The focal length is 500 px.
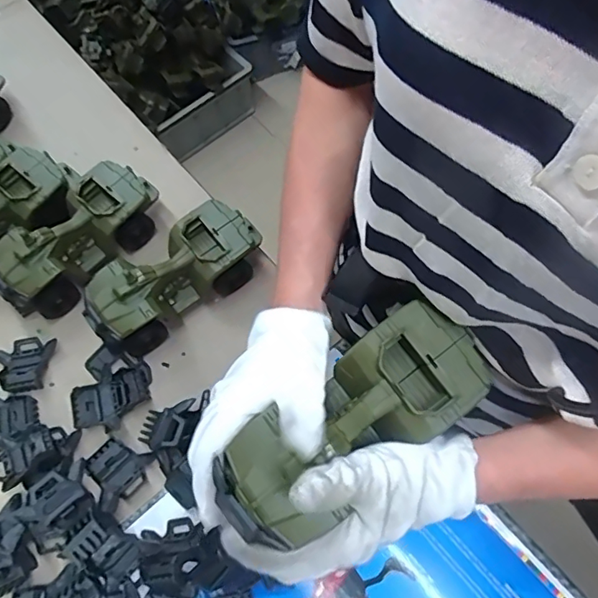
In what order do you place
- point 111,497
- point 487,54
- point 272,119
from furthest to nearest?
point 272,119
point 111,497
point 487,54

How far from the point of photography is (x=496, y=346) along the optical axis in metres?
0.309

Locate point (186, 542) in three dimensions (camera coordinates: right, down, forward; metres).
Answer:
(-0.102, 0.220, 0.458)

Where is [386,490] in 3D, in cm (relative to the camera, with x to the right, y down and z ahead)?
(5.2, 11.4, 29.9)

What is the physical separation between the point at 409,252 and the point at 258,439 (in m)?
0.148

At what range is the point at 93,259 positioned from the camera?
0.566 meters

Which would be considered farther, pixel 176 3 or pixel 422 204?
pixel 176 3

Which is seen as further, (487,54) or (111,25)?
(111,25)

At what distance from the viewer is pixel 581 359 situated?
0.875 feet

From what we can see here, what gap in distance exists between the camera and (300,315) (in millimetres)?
360

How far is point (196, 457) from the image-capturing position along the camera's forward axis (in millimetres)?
319

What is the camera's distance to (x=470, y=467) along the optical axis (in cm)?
31.7

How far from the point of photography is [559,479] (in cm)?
31.2

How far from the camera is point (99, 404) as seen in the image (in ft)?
1.665

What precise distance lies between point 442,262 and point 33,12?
834 mm

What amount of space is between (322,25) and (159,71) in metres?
1.093

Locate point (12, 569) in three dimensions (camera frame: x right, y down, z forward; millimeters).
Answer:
(-249, 235, 445)

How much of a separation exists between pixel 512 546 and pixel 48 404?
0.481 meters

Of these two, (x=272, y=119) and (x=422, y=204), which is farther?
(x=272, y=119)

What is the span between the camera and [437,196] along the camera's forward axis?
24.7cm

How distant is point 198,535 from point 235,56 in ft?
4.314

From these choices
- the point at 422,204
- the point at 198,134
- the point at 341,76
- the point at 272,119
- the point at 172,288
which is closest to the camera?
the point at 422,204

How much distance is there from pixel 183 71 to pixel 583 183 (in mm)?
1330
